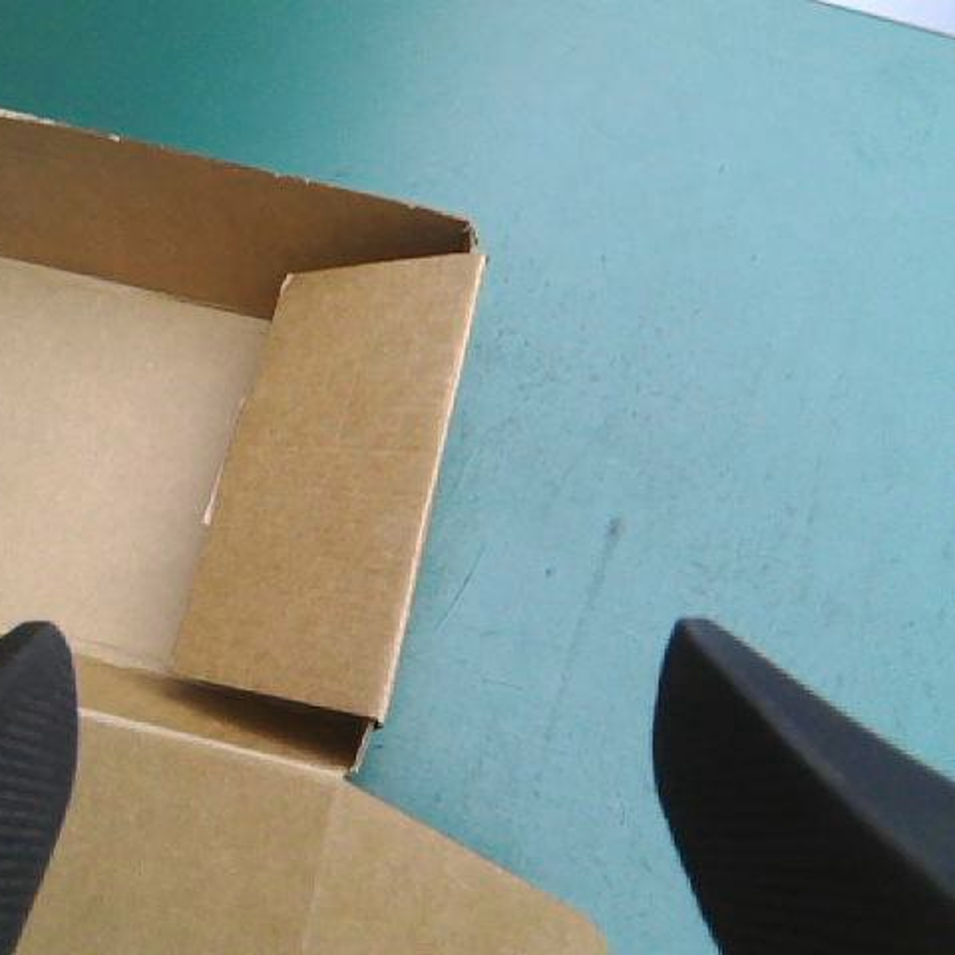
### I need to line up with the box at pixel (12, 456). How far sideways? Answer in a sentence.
The lateral move that lines the hand up with the box at pixel (12, 456) is 155 millimetres to the left.

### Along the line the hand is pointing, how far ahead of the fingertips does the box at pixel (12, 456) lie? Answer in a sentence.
Measured along the approach axis, the fingertips are short of the box at pixel (12, 456) by 310 millimetres.

